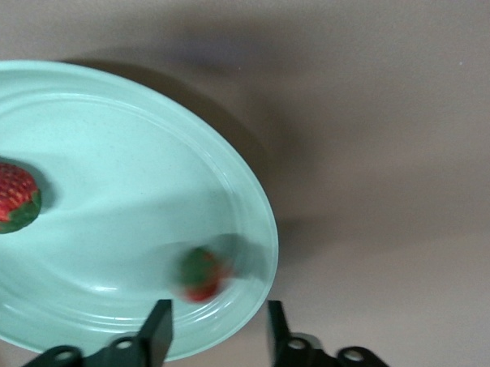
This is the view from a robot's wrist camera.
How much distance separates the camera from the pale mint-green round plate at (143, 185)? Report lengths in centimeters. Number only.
16.8
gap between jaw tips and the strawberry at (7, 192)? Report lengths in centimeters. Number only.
11.8
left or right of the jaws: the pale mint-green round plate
left
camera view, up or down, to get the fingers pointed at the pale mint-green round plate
up
